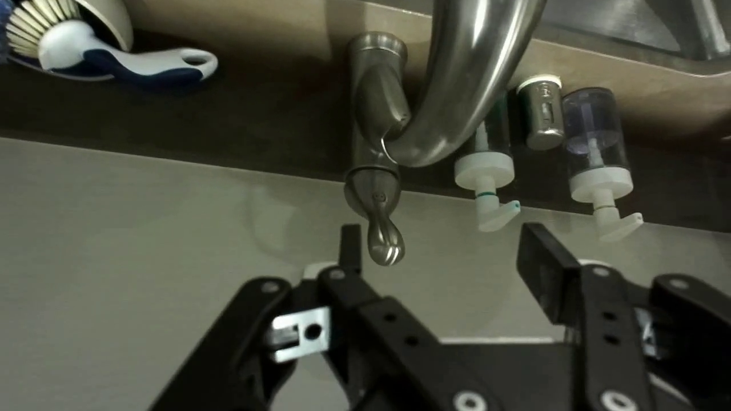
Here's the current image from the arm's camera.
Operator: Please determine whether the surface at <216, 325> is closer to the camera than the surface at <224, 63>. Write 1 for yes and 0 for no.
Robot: 1
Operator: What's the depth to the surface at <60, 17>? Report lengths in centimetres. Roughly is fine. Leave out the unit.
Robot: 37
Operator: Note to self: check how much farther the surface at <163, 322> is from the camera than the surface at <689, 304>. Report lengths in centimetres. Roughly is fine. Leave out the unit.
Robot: 28
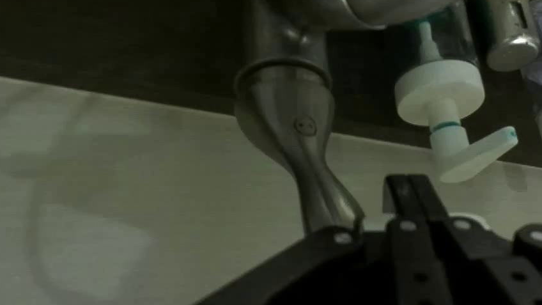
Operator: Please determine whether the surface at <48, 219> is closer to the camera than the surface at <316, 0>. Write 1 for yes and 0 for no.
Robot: 0
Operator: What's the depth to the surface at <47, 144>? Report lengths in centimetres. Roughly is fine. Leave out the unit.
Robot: 29
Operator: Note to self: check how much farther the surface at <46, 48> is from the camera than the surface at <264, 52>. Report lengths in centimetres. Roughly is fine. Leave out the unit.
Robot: 8
